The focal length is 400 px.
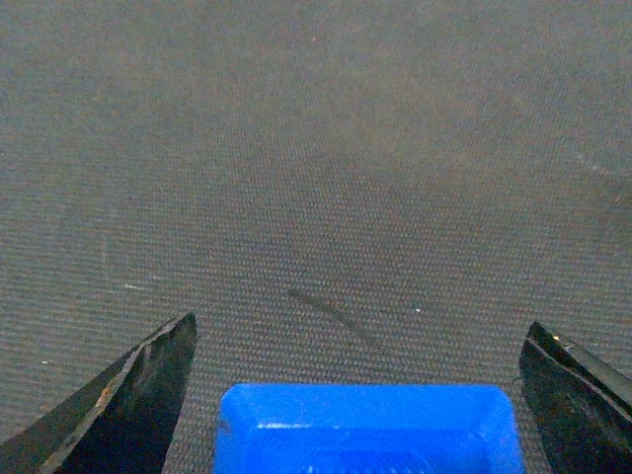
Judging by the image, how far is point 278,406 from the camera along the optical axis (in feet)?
0.252

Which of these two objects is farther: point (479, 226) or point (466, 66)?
point (466, 66)

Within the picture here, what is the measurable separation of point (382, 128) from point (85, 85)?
0.151m

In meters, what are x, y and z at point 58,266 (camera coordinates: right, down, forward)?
(-0.102, 0.007, 0.152)

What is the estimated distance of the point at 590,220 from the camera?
0.149 metres

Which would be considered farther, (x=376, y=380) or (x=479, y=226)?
(x=479, y=226)

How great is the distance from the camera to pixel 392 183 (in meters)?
0.162

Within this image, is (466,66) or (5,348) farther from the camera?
(466,66)

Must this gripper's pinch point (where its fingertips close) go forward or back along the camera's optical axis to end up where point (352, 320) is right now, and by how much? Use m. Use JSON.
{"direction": "forward", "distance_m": 0.035}

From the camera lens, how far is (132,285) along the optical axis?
146 mm

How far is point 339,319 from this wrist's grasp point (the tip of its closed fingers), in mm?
35

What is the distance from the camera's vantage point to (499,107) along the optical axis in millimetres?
179

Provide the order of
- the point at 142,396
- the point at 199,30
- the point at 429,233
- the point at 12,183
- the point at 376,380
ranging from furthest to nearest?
the point at 199,30
the point at 12,183
the point at 429,233
the point at 376,380
the point at 142,396

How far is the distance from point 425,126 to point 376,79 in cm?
3.7

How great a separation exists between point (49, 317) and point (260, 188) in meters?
0.090

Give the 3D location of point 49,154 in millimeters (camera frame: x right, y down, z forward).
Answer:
(-125, -42, 179)

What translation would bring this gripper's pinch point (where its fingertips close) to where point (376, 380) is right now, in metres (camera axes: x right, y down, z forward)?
(0.007, 0.019, 0.025)

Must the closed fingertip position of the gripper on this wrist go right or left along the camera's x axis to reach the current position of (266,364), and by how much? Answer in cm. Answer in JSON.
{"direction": "left", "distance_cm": 2.8}

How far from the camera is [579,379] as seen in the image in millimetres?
79

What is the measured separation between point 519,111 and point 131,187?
0.565 feet

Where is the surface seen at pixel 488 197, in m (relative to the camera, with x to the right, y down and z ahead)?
(0.063, -0.020, 0.156)

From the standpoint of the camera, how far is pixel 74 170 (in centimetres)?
17.4

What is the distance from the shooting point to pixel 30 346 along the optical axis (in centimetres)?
13.7

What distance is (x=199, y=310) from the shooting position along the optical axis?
0.141 meters

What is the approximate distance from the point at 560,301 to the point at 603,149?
7.5cm

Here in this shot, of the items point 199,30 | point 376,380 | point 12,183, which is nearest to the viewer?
point 376,380

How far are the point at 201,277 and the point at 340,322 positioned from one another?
53 millimetres
